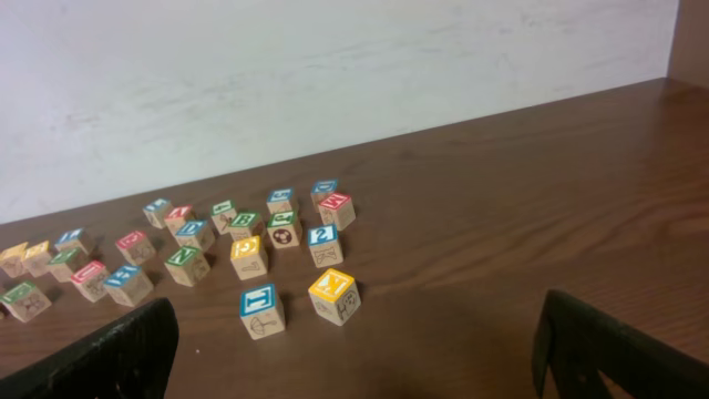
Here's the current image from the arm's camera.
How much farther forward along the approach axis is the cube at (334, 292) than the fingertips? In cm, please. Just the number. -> 16.4
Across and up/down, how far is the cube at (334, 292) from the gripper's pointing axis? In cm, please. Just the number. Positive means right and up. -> -1.5, -12.1
